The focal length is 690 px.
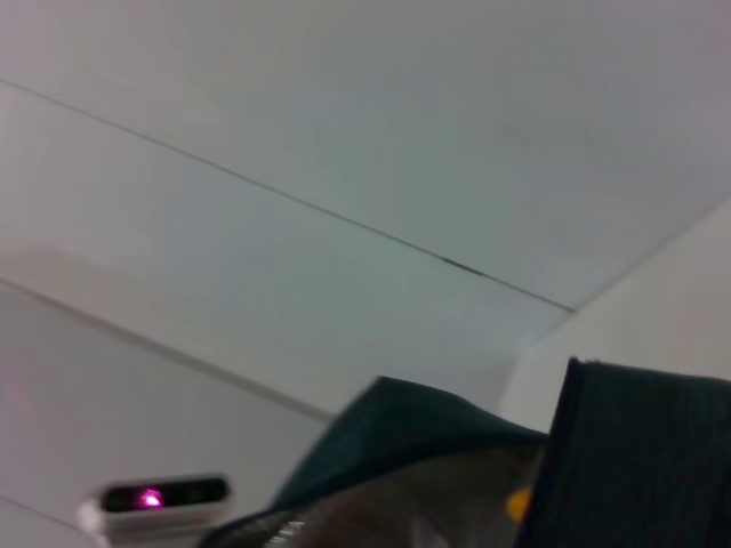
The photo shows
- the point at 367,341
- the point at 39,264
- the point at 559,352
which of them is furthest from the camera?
the point at 39,264

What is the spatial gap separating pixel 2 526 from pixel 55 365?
0.310 metres

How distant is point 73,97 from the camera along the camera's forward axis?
0.692 metres

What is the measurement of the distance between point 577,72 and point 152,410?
3.838 feet

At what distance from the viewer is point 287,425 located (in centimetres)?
142.7

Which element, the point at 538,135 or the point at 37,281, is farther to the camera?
the point at 37,281

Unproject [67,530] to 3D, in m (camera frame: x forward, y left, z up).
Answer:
(1.321, 0.578, -0.481)

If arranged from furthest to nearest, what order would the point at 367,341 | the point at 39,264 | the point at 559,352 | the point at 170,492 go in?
the point at 39,264
the point at 367,341
the point at 559,352
the point at 170,492

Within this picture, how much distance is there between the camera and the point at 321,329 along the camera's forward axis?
990 mm

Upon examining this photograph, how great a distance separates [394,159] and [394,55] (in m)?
0.115

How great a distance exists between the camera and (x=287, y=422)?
4.682ft

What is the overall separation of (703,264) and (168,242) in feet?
2.112

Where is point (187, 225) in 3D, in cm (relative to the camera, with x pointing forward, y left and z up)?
(84.5, 22.6, 6.2)

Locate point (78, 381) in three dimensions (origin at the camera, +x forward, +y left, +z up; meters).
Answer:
(1.393, 0.589, -0.211)

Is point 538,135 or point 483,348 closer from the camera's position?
point 538,135

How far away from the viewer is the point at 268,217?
30.17 inches

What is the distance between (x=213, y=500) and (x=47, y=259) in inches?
33.13

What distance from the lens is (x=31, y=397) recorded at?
1373mm

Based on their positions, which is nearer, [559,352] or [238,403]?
[559,352]

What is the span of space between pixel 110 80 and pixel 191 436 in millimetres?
910

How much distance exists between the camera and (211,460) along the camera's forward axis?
1.390 m

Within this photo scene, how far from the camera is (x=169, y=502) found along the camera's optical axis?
0.487 metres

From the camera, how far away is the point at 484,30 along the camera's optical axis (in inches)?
18.26
